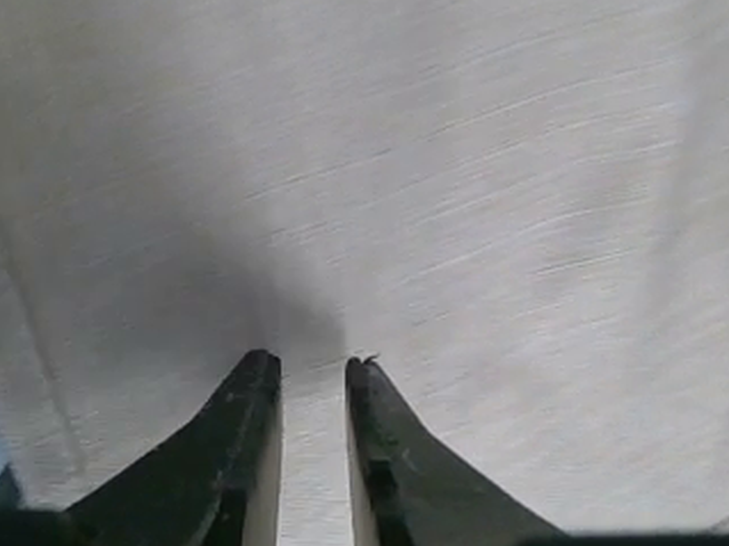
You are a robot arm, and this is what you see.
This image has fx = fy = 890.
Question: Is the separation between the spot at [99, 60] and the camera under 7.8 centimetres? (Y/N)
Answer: N.

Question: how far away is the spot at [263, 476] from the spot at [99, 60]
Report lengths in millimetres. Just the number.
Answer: 60

